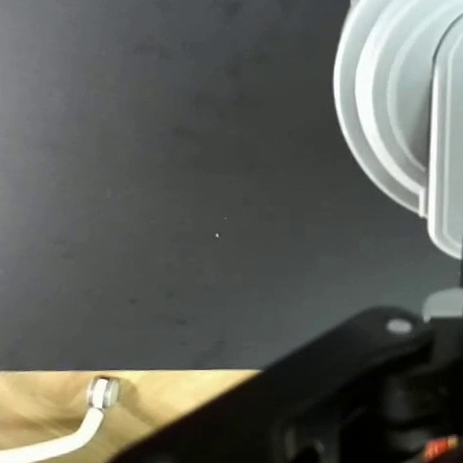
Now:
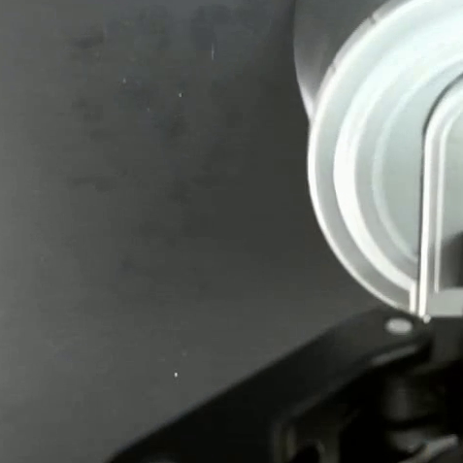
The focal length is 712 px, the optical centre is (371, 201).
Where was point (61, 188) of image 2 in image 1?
[127, 53]
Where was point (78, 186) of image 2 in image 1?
[142, 53]
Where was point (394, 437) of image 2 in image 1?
on the gripper
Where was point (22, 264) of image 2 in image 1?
[89, 119]
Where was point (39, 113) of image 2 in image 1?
out of view
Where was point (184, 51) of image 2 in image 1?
out of view
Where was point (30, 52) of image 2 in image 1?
out of view
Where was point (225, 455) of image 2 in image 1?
on the gripper
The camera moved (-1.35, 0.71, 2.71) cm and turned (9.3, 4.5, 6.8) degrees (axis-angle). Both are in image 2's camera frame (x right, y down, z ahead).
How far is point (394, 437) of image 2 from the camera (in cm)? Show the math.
Match in image 1: it moves with the camera, so can't triangulate
Depth ≈ 12.4 cm
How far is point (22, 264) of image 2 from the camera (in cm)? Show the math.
Match in image 1: (89, 119)
Lens distortion: small
Corrected for the turn = (89, 119) rotated by (-9.3, -4.5, -6.8) degrees = (22, 272)
Disparity in y = 272 − 264 = 8 px, too small to triangulate
Depth ≈ 42.3 cm
